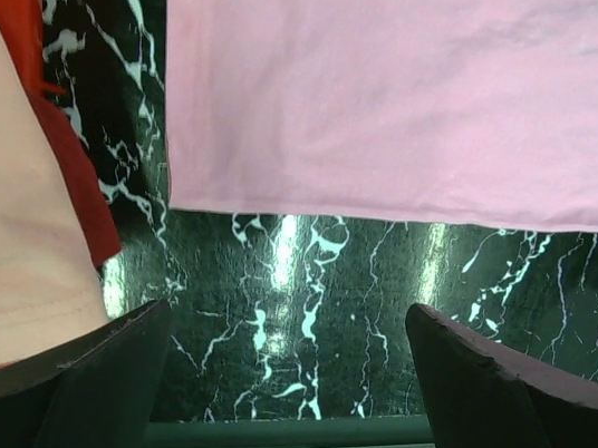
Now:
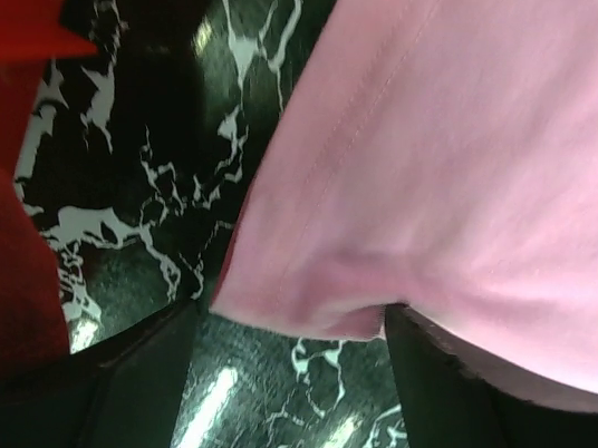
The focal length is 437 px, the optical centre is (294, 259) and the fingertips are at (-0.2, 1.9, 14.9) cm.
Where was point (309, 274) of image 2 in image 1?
[217, 171]
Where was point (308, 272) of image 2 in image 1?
[216, 170]
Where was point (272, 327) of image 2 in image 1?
[212, 208]
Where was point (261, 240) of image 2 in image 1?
[183, 161]
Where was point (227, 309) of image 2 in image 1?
[180, 203]
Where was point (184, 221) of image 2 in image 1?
[140, 171]
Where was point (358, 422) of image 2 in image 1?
[294, 263]
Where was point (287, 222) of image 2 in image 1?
[191, 145]
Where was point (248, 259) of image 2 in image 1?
[180, 174]
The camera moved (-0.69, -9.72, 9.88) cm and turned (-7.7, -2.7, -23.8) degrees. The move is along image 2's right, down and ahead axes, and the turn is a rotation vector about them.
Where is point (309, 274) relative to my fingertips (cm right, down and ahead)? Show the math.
Same point in image 1: (217, 171)
Lens distortion: small
With the camera's turn undone = (217, 171) rotated by (7.7, 2.7, 23.8) degrees = (291, 89)
Disparity in y = 89 - 274 = -185 px
Pixels from centre = 89 - 259 = -170 px
Depth = (focal length * move down - pixels from centre * move ahead) / disparity = (437 * (-9.72) - (-170) * 9.88) / (-185) = (-4247.64 - (-1679.6)) / (-185) = -2568.04 / (-185) = 13.9 cm
Right of the camera = (x - centre x) * depth / focal length = (309 - 294) * 13.9 / 437 = 0.5 cm
Down from the camera = (y - centre y) * depth / focal length = (274 - 259) * 13.9 / 437 = 0.5 cm
Offset = (right, down, depth) - fingertips = (0.5, 0.5, 13.9) - (-0.2, 1.9, 14.9) = (0.7, -1.4, -1.0) cm
Would the fingertips close on that exact spot? maybe
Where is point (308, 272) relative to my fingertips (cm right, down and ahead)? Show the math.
Same point in image 1: (216, 170)
Lens distortion: small
With the camera's turn undone = (216, 170) rotated by (7.7, 2.7, 23.8) degrees = (290, 88)
Disparity in y = 88 - 272 = -184 px
Pixels from centre = 88 - 259 = -171 px
Depth = (focal length * move down - pixels from centre * move ahead) / disparity = (437 * (-9.72) - (-171) * 9.88) / (-184) = (-4247.64 - (-1689.48)) / (-184) = -2558.16 / (-184) = 13.9 cm
Right of the camera = (x - centre x) * depth / focal length = (308 - 294) * 13.9 / 437 = 0.4 cm
Down from the camera = (y - centre y) * depth / focal length = (272 - 259) * 13.9 / 437 = 0.4 cm
Offset = (right, down, depth) - fingertips = (0.4, 0.4, 13.9) - (-0.2, 1.9, 14.9) = (0.6, -1.5, -1.0) cm
Would the fingertips close on that exact spot? maybe
